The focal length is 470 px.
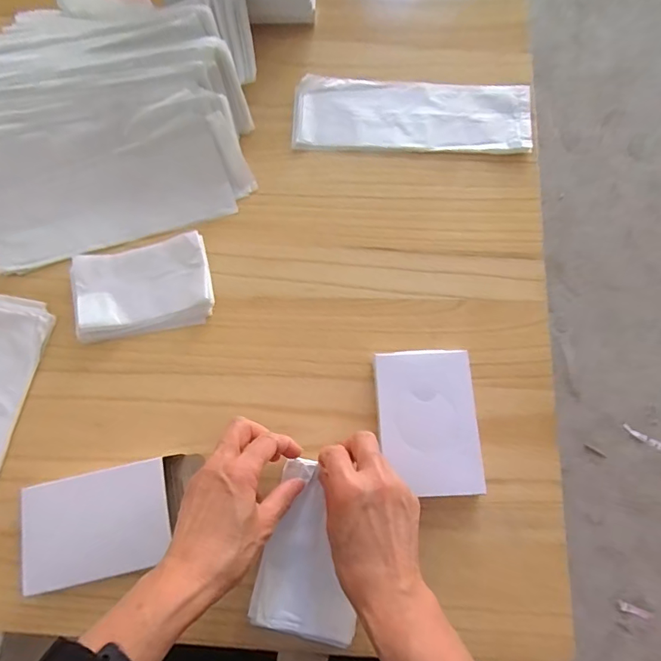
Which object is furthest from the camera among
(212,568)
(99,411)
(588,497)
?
(588,497)

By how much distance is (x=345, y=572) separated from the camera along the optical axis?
320 millimetres

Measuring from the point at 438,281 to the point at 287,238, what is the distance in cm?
16.1

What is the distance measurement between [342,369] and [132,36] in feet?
1.27

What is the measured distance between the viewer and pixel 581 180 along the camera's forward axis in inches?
39.05

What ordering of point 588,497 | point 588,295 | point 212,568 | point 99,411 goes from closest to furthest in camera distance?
point 212,568, point 99,411, point 588,497, point 588,295

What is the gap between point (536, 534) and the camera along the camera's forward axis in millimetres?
395

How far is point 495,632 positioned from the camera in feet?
1.25

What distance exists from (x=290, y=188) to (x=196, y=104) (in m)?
0.12

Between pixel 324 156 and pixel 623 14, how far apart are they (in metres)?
1.10

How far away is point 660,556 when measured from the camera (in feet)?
2.60

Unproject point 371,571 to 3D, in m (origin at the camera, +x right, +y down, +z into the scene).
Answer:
(0.027, 0.161, 0.312)

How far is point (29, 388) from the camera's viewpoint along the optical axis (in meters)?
0.44

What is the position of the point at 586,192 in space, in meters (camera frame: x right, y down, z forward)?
(0.536, -0.290, 0.981)

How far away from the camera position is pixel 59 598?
0.41 m

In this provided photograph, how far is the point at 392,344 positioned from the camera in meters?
0.45

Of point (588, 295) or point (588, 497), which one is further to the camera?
point (588, 295)

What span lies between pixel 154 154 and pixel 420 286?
0.990ft

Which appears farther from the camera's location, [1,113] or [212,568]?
[1,113]

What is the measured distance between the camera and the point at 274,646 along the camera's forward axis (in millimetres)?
380

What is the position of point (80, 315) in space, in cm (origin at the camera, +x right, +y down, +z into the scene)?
(-23.5, -1.4, 43.9)

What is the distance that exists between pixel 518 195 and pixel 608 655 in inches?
30.65

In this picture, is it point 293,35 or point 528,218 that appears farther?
point 293,35
